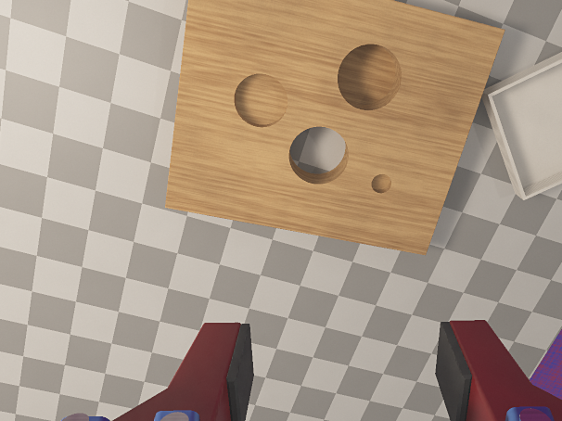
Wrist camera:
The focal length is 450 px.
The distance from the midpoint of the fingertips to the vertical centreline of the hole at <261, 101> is 38 millimetres.
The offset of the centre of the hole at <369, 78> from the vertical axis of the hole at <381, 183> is 80 millimetres.
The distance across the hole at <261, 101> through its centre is 38 millimetres.
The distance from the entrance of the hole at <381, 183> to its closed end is 7 millimetres.
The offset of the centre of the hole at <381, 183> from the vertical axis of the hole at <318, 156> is 53 millimetres.
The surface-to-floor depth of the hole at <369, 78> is 23 millimetres.
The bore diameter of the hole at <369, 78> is 45 millimetres.
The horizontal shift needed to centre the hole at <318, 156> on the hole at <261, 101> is 58 millimetres.
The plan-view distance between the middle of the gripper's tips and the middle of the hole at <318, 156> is 29 millimetres.
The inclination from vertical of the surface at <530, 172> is 90 deg.
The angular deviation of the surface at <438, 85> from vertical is 90 deg.
